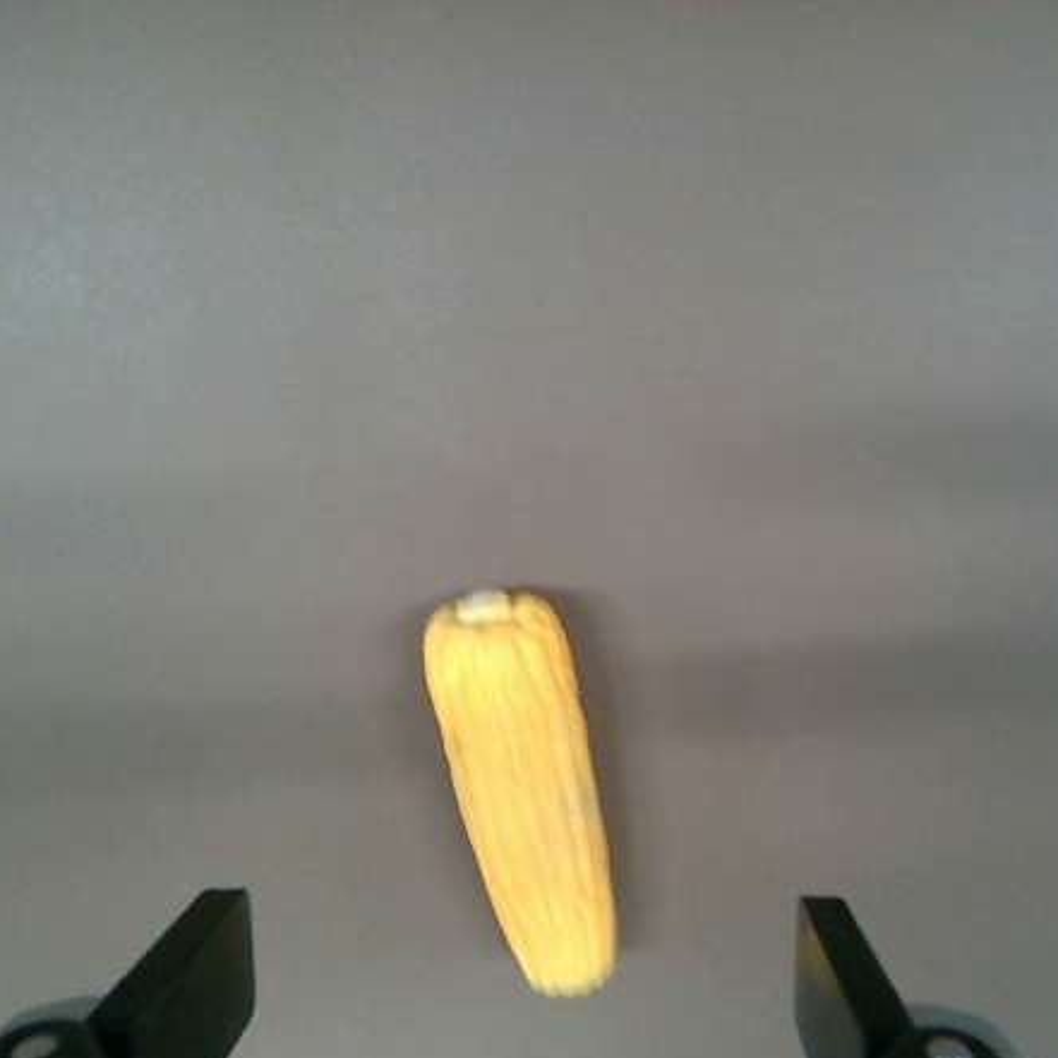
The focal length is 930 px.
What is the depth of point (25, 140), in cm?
31.2
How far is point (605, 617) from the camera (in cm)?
34.7
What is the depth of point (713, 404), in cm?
32.6
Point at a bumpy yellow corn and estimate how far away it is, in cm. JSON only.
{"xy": [495, 646], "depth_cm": 30.8}
